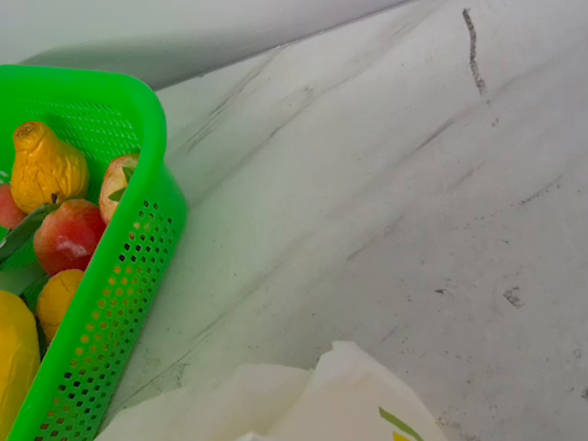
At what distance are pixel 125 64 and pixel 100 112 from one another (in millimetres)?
118

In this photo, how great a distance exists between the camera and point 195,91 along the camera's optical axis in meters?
0.448

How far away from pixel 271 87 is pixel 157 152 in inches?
5.65

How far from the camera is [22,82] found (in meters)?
0.389

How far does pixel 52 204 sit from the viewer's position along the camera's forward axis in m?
0.392

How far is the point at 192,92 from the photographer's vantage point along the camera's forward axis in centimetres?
44.8

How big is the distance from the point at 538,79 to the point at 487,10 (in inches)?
2.58

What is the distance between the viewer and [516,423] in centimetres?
26.8

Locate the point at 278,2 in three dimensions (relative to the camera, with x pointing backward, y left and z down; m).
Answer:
(-0.417, 0.016, -0.165)

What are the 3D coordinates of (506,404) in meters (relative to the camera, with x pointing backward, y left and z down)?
(-0.273, -0.105, 0.088)

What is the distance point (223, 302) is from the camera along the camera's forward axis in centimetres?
35.2

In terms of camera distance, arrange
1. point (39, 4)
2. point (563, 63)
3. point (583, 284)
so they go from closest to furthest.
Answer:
1. point (583, 284)
2. point (563, 63)
3. point (39, 4)

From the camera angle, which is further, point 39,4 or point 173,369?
point 39,4

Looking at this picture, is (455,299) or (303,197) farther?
(303,197)

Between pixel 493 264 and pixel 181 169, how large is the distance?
0.792ft

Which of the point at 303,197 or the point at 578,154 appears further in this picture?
the point at 303,197

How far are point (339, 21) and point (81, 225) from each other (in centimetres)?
26.0

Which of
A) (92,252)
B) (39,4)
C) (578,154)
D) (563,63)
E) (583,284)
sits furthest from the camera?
(39,4)

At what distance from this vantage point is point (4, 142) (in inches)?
17.06

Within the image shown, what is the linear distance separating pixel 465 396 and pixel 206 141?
0.258 meters

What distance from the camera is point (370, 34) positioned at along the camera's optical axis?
400 millimetres

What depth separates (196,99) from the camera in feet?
1.449

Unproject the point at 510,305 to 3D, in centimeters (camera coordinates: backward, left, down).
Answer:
(-29.1, -11.4, 4.3)
